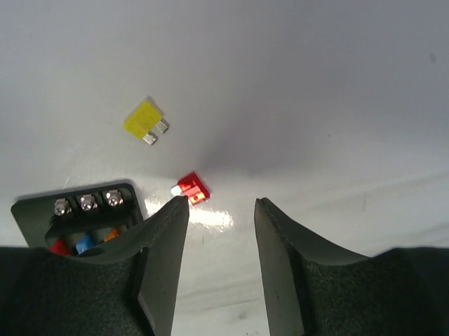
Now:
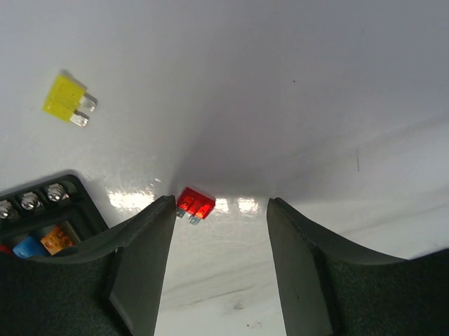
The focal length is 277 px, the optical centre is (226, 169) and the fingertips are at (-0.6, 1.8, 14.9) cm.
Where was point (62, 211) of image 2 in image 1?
[117, 216]
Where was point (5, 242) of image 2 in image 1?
[62, 238]
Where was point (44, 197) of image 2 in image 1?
[101, 201]
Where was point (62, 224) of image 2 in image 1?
[120, 228]
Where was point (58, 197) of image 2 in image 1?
[116, 202]
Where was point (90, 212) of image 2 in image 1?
[138, 219]
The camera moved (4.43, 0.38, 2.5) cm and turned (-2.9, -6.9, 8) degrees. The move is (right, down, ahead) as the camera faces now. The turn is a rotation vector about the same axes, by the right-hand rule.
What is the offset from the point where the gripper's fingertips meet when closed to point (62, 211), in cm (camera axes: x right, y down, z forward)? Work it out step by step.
In image 1: (117, 216)
Lens distortion: small
Corrected for the turn = (117, 216) rotated by (2.9, 6.9, -8) degrees = (161, 212)
Shift in x = 161 − 62 = 99 px
Pixels from centre = 161 − 226 = -65 px
Depth = (focal length × move right − pixels from centre × move ahead) / shift = (277 × 4.43 − (-65) × 2.5) / 99 = (1227.11 − (-162.5)) / 99 = 1389.61 / 99 = 14.0 cm
Right of the camera = (x − centre x) × depth / focal length = (62 − 226) × 14.0 / 277 = -8.3 cm
Down from the camera = (y − centre y) × depth / focal length = (211 − 169) × 14.0 / 277 = 2.1 cm
From the fingertips = (right, down, depth) − fingertips = (-8.3, 2.1, 14.0) − (-0.6, 1.8, 14.9) = (-7.7, 0.3, -0.9) cm
Would the fingertips close on that exact spot? no
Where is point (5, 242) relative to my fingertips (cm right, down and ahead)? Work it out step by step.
In image 1: (62, 238)
Lens distortion: small
Corrected for the turn = (62, 238) rotated by (2.9, 6.9, -8) degrees = (115, 238)
Shift in x = 115 − 5 = 110 px
Pixels from centre = 115 − 226 = -111 px
Depth = (focal length × move right − pixels from centre × move ahead) / shift = (277 × 4.43 − (-111) × 2.5) / 110 = (1227.11 − (-277.5)) / 110 = 1504.61 / 110 = 13.7 cm
Right of the camera ≈ -11.1 cm
Down from the camera ≈ 3.7 cm
From the fingertips = (right, down, depth) − fingertips = (-11.1, 3.7, 13.7) − (-0.6, 1.8, 14.9) = (-10.5, 1.9, -1.2) cm
Would the fingertips close on that exact spot? no
